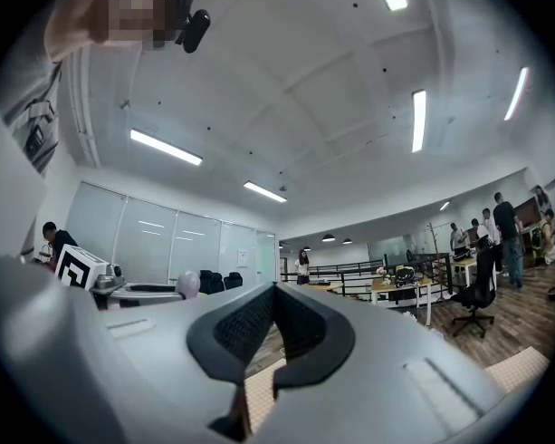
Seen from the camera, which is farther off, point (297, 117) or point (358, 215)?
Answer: point (358, 215)
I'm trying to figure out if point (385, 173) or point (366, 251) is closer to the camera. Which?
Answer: point (385, 173)
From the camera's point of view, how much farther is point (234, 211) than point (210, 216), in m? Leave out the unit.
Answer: 0.59
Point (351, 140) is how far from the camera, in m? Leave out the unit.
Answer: 2.60
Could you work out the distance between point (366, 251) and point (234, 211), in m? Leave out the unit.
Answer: 6.98
